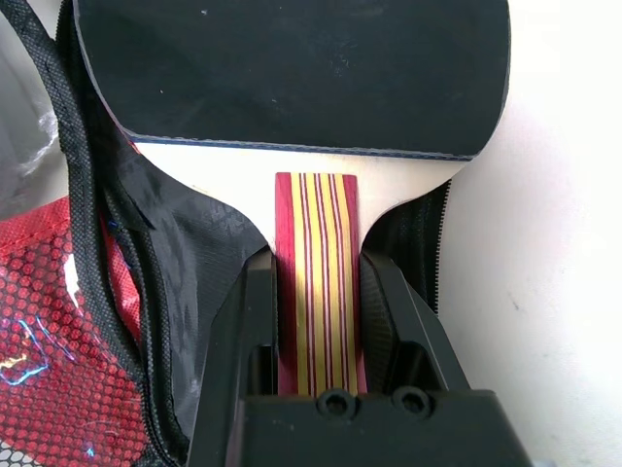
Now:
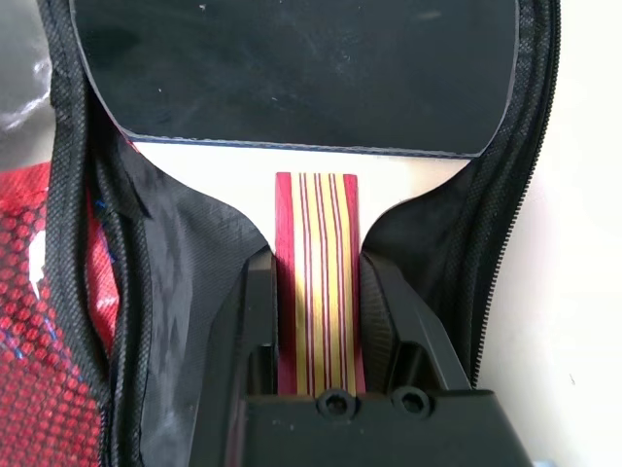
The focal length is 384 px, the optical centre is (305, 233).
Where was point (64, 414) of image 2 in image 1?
[110, 395]
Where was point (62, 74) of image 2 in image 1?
[66, 124]
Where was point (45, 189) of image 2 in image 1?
[67, 218]
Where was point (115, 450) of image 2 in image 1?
[155, 414]
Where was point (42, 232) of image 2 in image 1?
[70, 253]
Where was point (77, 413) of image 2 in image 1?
[119, 393]
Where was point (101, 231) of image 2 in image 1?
[116, 245]
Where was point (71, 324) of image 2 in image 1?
[105, 321]
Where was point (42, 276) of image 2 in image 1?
[77, 289]
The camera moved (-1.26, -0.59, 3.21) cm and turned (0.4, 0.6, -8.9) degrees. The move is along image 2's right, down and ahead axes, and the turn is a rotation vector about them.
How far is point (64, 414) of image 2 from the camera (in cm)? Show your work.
In image 1: (110, 395)
Lens distortion: small
Corrected for the turn = (110, 395) rotated by (-0.4, -0.6, 8.9) degrees = (81, 366)
Disparity in y = 366 - 414 = -48 px
Pixels from centre = 366 - 233 = 133 px
Depth = (focal length * move down - pixels from centre * move ahead) / disparity = (384 * (-0.59) - 133 * 3.21) / (-48) = (-226.56 - 426.93) / (-48) = -653.49 / (-48) = 13.6 cm
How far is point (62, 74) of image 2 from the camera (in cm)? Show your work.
In image 1: (66, 124)
Lens distortion: small
Corrected for the turn = (66, 124) rotated by (-0.4, -0.6, 8.9) degrees = (81, 90)
Disparity in x = 81 - 62 = 19 px
Pixels from centre = 81 - 305 = -224 px
Depth = (focal length * move right - pixels from centre * move ahead) / disparity = (384 * (-1.26) - (-224) * 3.21) / 19 = (-483.84 - (-719.04)) / 19 = 235.2 / 19 = 12.4 cm
